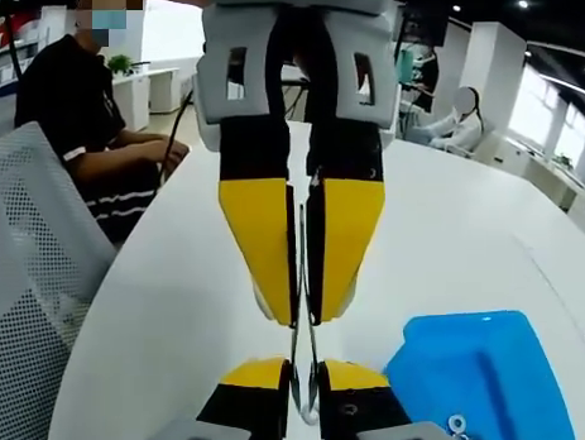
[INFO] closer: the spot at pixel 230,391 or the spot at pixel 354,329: spot at pixel 230,391
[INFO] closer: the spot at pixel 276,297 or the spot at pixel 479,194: spot at pixel 276,297
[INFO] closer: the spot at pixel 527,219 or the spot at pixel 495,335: spot at pixel 495,335
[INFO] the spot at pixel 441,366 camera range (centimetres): 16.2
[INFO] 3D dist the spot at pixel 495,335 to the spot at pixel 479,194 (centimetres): 44.9
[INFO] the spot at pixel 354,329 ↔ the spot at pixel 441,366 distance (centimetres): 7.9
